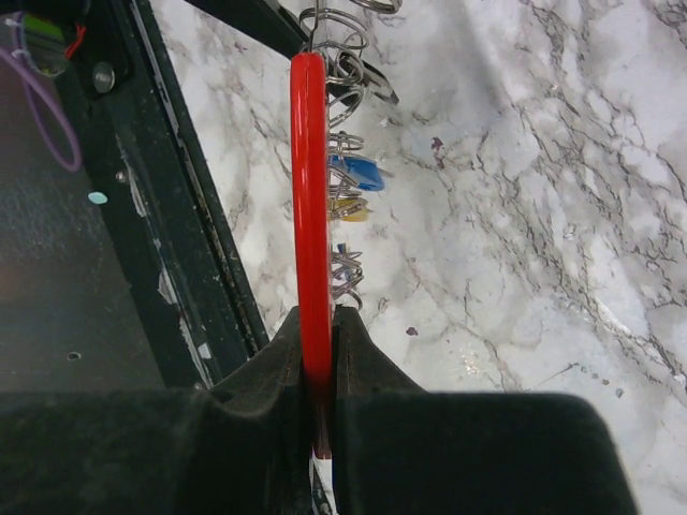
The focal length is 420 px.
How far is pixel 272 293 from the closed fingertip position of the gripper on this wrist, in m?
0.259

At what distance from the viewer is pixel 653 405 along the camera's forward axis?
0.959ft

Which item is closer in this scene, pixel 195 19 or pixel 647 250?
pixel 647 250

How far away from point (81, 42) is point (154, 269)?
248 millimetres

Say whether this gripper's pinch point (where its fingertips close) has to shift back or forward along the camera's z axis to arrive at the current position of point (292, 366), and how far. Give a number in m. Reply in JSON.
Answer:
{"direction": "back", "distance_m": 0.060}

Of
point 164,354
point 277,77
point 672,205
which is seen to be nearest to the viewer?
point 672,205

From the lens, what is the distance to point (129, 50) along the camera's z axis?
0.421m

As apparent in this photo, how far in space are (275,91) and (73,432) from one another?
37.4 cm

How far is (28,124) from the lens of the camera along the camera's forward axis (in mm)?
489

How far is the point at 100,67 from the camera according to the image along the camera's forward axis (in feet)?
1.406

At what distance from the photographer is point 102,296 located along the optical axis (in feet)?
1.594

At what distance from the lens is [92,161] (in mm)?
459

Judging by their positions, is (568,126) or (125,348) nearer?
(568,126)

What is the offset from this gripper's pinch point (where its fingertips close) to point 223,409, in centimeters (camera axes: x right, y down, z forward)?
(-0.6, -0.5, -11.0)

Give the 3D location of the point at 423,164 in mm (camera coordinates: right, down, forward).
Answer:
(60, -75, 328)

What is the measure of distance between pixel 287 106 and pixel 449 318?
8.89 inches

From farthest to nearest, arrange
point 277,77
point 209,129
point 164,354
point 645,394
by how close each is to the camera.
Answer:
1. point 164,354
2. point 209,129
3. point 277,77
4. point 645,394

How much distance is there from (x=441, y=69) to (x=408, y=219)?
0.115 metres

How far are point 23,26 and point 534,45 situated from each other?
1.761ft

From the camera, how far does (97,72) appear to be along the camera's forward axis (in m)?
0.432

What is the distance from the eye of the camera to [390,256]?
13.76 inches

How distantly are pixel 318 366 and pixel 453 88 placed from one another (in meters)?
0.281

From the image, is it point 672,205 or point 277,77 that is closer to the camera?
point 672,205

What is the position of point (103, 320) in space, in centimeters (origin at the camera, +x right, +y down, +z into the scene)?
(-28.6, 7.0, 49.1)

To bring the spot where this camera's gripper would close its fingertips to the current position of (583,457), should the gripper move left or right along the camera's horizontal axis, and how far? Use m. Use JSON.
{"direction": "right", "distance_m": 0.023}

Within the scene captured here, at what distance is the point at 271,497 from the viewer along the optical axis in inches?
2.24

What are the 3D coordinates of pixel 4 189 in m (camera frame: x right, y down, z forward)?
(-0.432, -0.090, 0.525)
